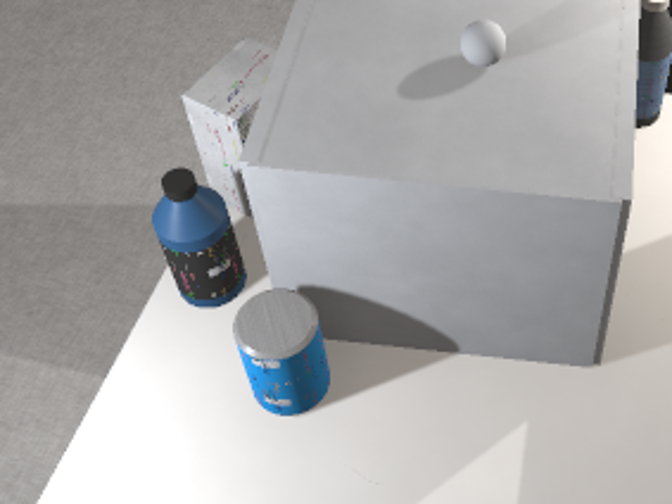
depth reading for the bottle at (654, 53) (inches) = 42.0
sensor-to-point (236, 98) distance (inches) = 40.3
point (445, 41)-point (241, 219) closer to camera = point (445, 41)
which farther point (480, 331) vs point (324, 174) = point (480, 331)
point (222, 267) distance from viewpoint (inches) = 40.6
